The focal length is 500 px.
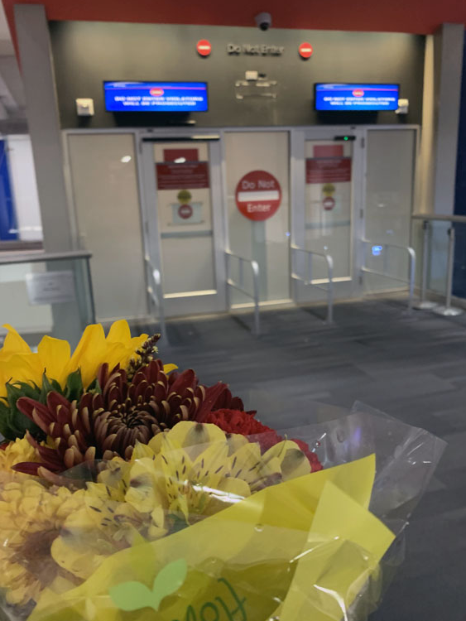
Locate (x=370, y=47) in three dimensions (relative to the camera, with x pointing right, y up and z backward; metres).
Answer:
(1.58, 3.03, -5.81)

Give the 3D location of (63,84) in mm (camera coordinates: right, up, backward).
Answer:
(-1703, 2263, -5017)

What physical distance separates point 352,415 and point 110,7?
489 centimetres

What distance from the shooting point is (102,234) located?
5.45m

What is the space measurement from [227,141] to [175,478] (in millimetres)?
5518

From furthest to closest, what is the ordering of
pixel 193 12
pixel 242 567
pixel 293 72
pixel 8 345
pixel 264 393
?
pixel 293 72
pixel 193 12
pixel 264 393
pixel 8 345
pixel 242 567

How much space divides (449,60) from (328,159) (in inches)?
67.0

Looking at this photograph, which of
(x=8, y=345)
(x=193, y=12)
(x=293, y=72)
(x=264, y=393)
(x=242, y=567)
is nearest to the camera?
(x=242, y=567)

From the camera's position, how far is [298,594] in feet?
1.65

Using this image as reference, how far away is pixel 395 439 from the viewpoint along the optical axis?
2.23 ft

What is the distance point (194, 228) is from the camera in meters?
5.75

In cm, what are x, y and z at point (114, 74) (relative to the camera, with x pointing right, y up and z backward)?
(-121, 242, -513)

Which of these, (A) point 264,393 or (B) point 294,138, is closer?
(A) point 264,393

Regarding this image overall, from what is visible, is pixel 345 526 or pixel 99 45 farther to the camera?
pixel 99 45

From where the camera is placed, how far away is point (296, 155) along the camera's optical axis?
5.86 metres

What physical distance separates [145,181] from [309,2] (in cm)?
235

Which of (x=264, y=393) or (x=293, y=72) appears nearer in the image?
(x=264, y=393)

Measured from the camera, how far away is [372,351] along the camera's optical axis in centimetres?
450

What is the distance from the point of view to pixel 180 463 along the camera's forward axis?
21.3 inches

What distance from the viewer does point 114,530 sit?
51 centimetres

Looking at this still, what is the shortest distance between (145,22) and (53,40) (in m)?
0.92

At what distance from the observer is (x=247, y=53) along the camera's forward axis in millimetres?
5452

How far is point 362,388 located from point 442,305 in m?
2.70
